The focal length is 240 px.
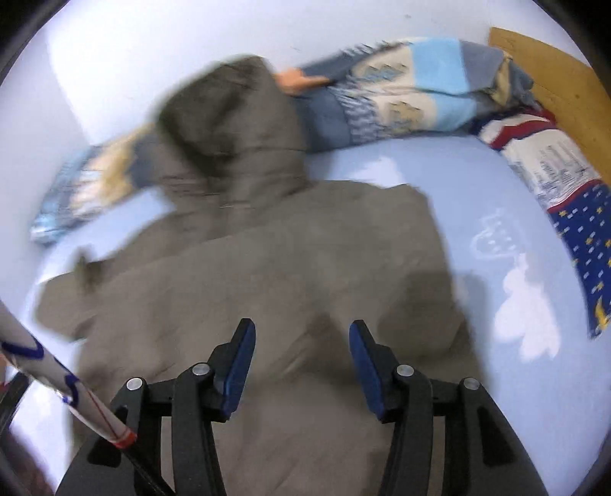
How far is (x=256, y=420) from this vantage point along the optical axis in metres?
0.156

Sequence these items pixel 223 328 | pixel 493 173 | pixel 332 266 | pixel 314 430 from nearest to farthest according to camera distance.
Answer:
1. pixel 314 430
2. pixel 223 328
3. pixel 332 266
4. pixel 493 173

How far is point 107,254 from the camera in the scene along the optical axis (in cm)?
38.6

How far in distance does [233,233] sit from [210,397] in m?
0.245

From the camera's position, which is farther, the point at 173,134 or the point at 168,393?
the point at 173,134

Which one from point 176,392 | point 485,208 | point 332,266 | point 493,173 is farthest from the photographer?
point 493,173

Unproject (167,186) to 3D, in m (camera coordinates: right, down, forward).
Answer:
(-0.224, -0.128, 0.328)

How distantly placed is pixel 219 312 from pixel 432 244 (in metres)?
0.209

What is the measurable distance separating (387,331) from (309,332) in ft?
0.206

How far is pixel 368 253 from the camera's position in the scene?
214 millimetres

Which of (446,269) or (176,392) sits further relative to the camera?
(446,269)

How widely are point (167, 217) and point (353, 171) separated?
1.096 feet

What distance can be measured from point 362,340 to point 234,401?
57 millimetres

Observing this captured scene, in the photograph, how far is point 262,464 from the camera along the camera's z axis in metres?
0.132

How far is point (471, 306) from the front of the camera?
0.205 m

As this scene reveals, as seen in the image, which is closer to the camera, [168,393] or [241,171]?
[168,393]

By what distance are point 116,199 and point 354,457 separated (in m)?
0.739

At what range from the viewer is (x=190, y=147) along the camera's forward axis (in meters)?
0.344

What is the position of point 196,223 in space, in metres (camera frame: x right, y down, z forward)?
(-0.154, -0.060, 0.317)

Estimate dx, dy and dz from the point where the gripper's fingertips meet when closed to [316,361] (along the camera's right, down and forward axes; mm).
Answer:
(10, 40, 44)

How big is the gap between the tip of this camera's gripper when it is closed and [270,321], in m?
0.065

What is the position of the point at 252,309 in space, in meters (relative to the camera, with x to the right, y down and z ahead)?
(-0.042, 0.038, 0.195)

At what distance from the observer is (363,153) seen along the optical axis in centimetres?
41.0

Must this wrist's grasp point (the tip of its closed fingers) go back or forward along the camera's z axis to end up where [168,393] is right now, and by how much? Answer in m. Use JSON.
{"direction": "back", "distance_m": 0.065}

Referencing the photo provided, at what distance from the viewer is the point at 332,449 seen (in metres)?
0.135

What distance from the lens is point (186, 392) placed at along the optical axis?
61 mm

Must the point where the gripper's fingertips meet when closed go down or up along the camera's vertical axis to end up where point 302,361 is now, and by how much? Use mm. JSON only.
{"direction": "down", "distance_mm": 39}
